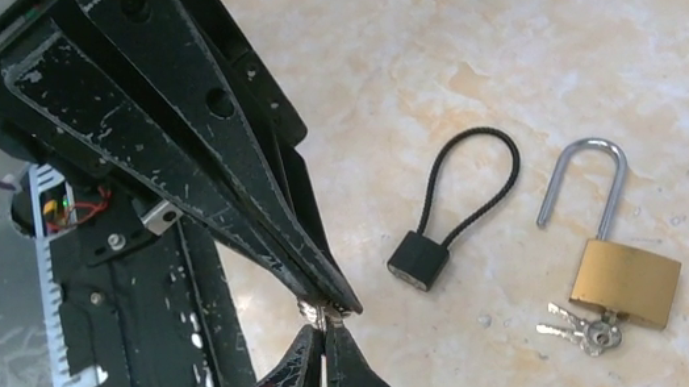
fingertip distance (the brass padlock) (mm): 251
